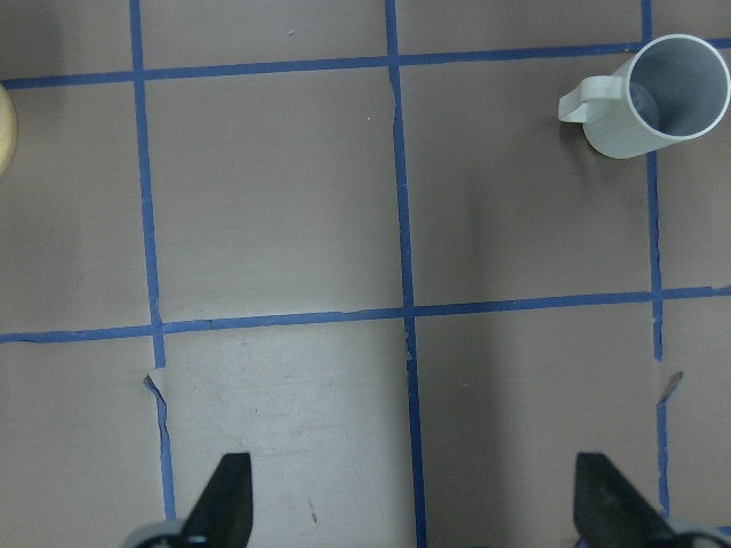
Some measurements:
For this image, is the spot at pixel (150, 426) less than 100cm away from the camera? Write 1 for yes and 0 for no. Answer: 1
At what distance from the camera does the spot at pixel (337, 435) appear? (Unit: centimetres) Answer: The depth is 51.1cm.
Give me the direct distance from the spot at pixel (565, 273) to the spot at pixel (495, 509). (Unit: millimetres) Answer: Best guess: 240mm.
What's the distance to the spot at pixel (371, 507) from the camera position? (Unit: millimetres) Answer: 514mm or so.
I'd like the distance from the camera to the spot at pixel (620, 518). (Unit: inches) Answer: I'd say 4.7in.
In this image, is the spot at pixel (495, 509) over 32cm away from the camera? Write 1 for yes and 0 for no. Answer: 1
